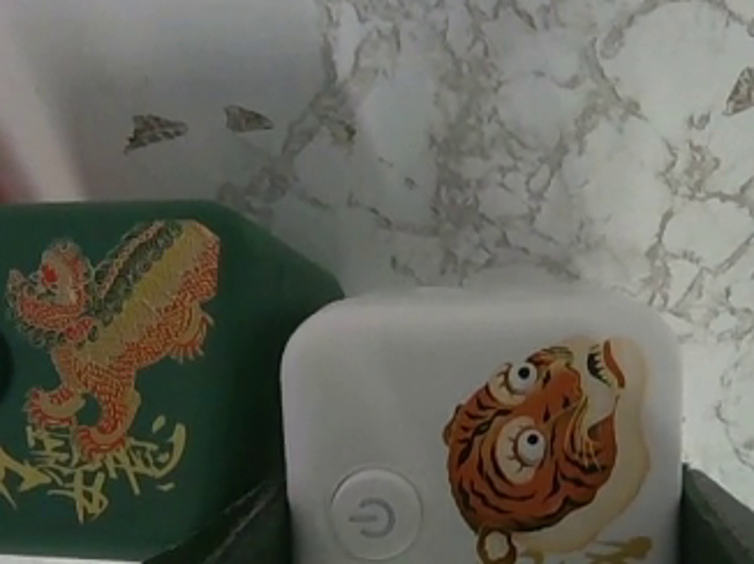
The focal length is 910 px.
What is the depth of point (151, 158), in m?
0.181
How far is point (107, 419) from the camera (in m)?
0.137
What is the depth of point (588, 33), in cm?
15.5
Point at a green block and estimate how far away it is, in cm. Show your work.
Pixel: (102, 340)
Edges: (111, 556), (132, 203)
Size in the image = sqrt((132 - 111)**2 + (556 - 203)**2) = 354 px
Physical size ~ 5.4 cm
Depth = focal length * physical size / size in the image = 910 * 5.4 / 354 = 13.9 cm
